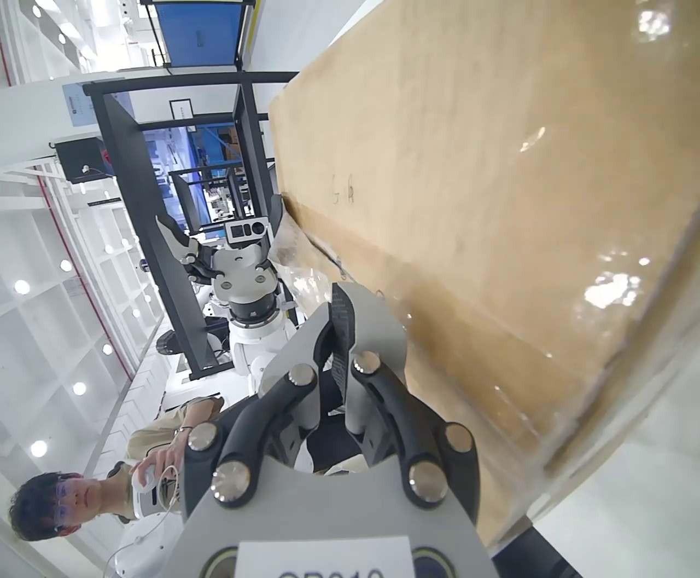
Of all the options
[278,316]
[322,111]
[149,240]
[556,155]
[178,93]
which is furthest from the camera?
[178,93]

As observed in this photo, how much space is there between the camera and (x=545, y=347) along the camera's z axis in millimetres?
66

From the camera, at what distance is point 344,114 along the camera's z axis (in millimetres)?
130

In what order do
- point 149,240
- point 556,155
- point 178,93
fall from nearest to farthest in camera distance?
point 556,155, point 149,240, point 178,93

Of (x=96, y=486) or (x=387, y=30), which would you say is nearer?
(x=387, y=30)

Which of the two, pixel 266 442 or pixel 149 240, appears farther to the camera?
pixel 149 240

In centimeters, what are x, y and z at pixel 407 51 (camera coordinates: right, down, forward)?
(2.0, -7.7, 8.2)

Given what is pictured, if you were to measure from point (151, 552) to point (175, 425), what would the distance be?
483mm

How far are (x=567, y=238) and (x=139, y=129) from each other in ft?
3.465

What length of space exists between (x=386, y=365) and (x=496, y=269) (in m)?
0.044

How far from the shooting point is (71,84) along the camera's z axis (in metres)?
2.328

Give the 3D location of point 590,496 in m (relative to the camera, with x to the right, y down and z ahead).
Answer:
(0.217, 0.187, 0.211)

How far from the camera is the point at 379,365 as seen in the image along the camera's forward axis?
8.1cm

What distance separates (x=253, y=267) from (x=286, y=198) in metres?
0.092

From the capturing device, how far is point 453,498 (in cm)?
5.4

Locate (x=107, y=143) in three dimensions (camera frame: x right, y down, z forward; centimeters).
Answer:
(-54.0, -32.2, 55.9)

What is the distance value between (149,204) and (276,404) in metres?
0.852

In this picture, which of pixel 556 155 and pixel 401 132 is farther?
pixel 401 132

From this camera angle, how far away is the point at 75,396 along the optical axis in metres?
3.392

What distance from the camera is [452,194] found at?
0.084 m

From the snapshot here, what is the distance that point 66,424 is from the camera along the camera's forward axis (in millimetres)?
3126

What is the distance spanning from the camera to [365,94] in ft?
0.360

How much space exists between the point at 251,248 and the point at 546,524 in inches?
17.73
